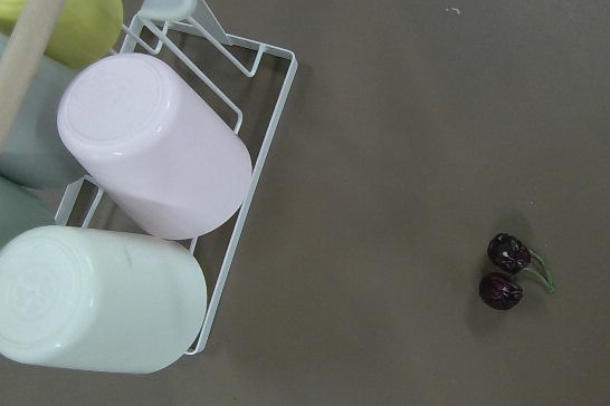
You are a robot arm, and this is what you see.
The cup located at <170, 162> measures 6.0cm across.
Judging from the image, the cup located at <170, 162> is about 9.9cm long.
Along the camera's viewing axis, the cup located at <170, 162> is 23.4cm out.
